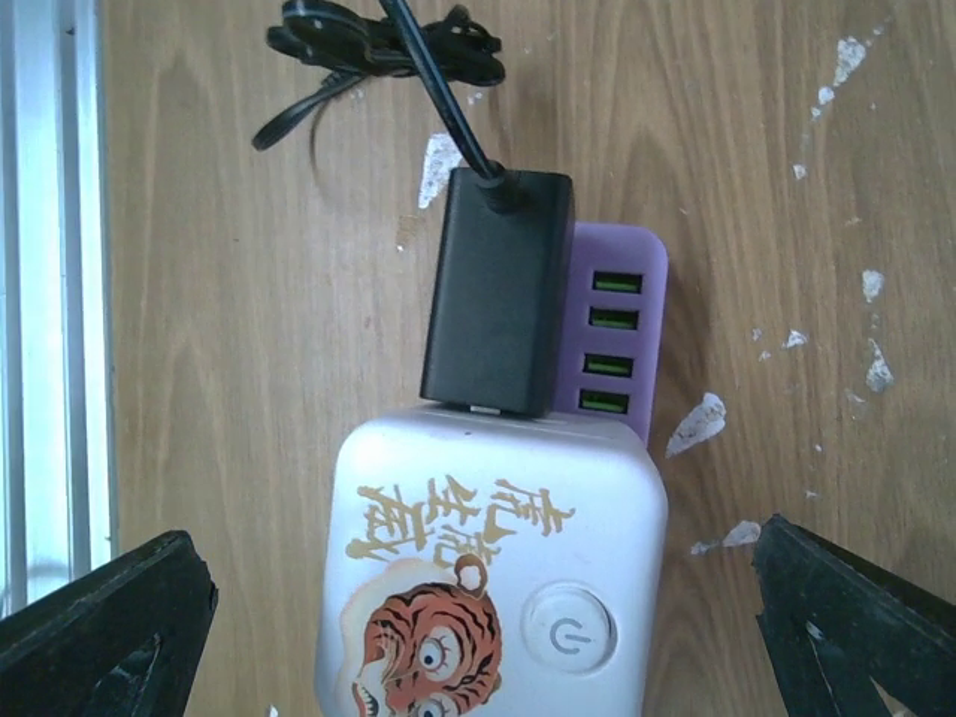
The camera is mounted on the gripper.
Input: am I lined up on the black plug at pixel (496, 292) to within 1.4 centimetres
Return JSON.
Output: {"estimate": false}
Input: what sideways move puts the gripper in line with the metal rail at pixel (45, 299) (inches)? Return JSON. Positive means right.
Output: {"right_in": -6.8}
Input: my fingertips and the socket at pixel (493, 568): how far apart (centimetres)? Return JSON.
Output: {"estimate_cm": 0.2}
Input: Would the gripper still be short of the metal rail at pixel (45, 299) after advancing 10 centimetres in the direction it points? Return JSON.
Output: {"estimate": true}
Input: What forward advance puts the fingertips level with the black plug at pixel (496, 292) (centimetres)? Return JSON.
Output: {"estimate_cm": 3.9}
